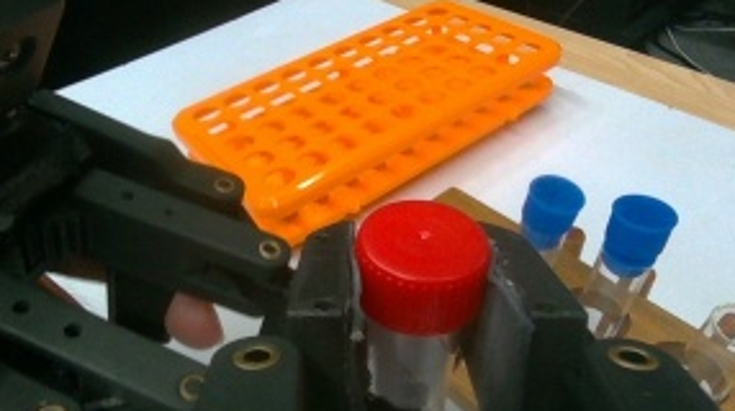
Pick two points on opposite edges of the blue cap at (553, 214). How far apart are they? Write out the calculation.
Physical span ≈ 1.5 cm
Endpoints: (527, 199), (571, 225)
Apparent span = √((571 - 527)² + (225 - 199)²) = 51 px
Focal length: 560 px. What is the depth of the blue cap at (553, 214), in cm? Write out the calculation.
Depth = focal length · physical span / apparent span = 560 · 1.5 / 51 = 16.5 cm
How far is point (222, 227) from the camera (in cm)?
12.3
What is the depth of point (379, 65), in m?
0.38
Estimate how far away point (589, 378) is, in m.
0.07
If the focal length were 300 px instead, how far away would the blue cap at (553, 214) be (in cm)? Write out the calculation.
Depth = focal length · physical span / apparent span = 300 · 1.5 / 51 = 8.8 cm
